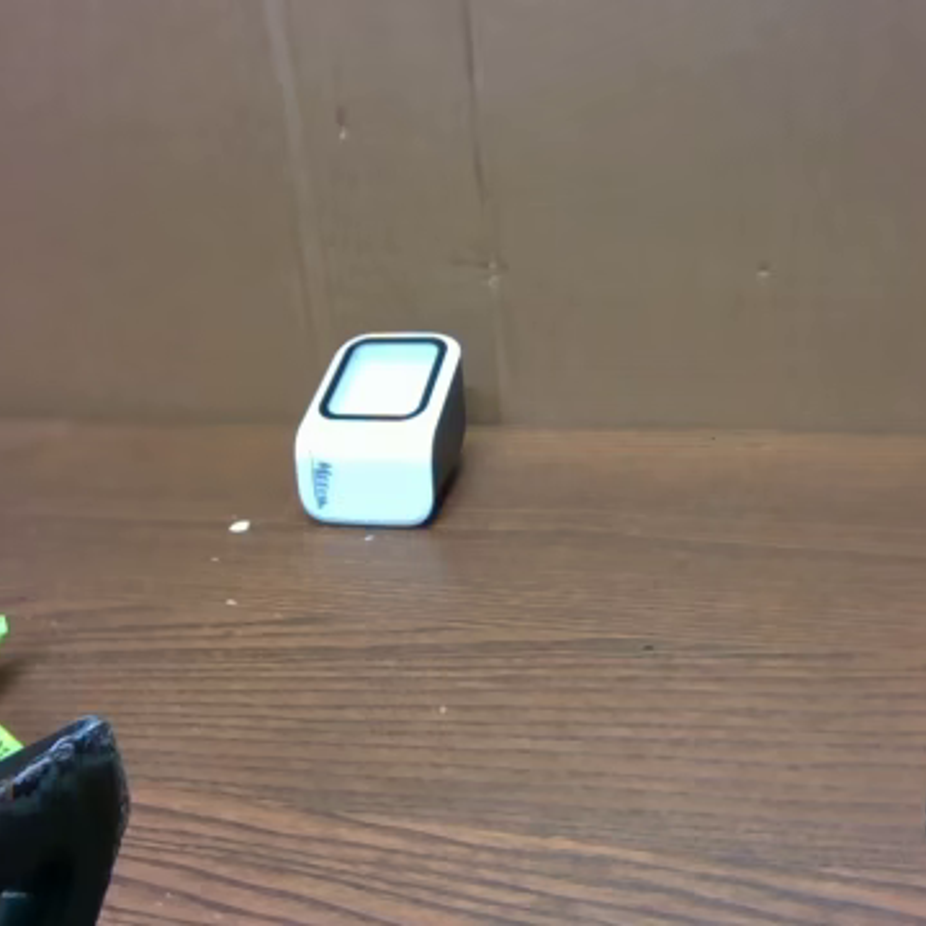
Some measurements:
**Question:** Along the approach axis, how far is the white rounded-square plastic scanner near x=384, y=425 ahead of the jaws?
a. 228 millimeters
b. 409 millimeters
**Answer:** b

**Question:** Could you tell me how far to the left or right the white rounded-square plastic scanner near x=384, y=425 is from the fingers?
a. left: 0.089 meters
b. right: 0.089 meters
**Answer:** a

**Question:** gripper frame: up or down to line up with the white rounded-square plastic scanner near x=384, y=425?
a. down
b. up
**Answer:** a

